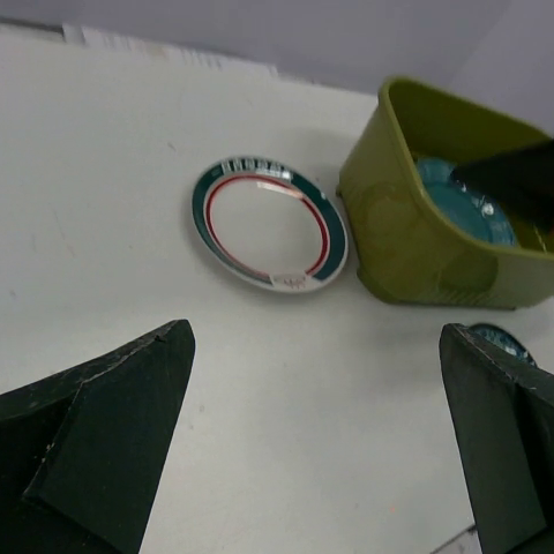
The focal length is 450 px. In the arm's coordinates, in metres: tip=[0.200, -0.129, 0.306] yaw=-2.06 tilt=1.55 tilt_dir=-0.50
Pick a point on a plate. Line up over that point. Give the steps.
Plate: at (266, 222)
Spot straight below the gripper: (147, 501)
Gap right in the image ≈ 0.062 m
Gap up in the image ≈ 0.322 m
Image right, in the arm's axes = (cos(yaw), sin(yaw)) = (cos(-2.06), sin(-2.06)) = (-0.470, -0.883)
Image up, in the arm's axes = (-sin(yaw), cos(yaw)) = (0.883, -0.470)
Move = gap right × image right + gap up × image up = 0.062 × (-0.470, -0.883) + 0.322 × (0.883, -0.470) = (0.255, -0.206) m
New position = tip + move = (0.200, -0.129) + (0.255, -0.206) = (0.455, -0.335) m
Length of the move = √(0.255² + (-0.206)²) = 0.328 m
Lined up already (within 0.02 m)? 0.328 ≥ 0.02, so no
